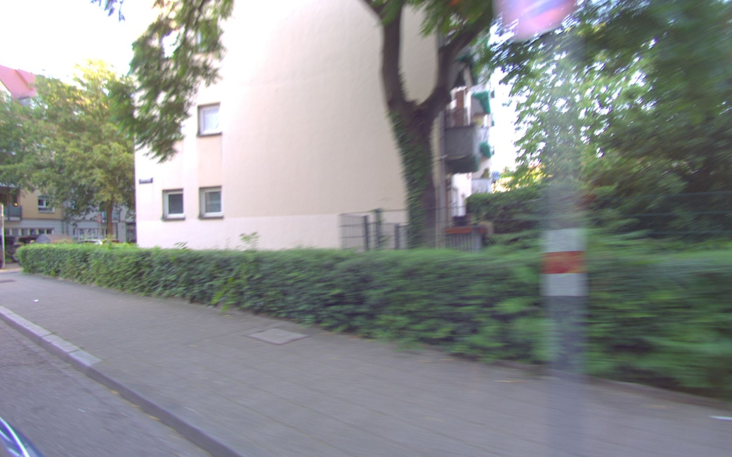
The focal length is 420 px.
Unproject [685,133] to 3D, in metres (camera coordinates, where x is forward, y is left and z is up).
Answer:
(12.47, -9.20, 2.67)

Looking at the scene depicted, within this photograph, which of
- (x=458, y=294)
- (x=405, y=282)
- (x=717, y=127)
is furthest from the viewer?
(x=717, y=127)

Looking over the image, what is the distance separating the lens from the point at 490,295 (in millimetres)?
4352

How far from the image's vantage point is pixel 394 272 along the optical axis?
203 inches

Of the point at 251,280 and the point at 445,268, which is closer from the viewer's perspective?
the point at 445,268

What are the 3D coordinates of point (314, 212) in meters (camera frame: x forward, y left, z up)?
(12.96, 1.59, 0.47)

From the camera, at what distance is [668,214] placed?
44.5 feet

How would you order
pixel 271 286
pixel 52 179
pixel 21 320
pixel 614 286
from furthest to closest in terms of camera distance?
pixel 52 179 → pixel 21 320 → pixel 271 286 → pixel 614 286

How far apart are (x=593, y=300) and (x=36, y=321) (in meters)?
9.13

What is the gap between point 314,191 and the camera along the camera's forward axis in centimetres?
1297

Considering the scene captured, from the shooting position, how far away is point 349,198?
1263 cm

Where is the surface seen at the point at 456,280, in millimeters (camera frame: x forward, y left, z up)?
(4663, -989, -564)

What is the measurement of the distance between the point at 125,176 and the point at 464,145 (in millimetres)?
22376

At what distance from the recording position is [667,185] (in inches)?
477

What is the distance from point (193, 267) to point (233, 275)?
149cm

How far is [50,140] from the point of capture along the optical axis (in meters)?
26.3

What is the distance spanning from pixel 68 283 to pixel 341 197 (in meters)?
10.1

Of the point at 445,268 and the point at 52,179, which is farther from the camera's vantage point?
the point at 52,179

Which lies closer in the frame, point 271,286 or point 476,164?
point 271,286

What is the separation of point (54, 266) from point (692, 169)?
22.2 metres

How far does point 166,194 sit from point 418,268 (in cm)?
1274

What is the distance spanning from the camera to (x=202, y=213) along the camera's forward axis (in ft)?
47.3

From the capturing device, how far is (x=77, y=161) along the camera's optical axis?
24.5 metres
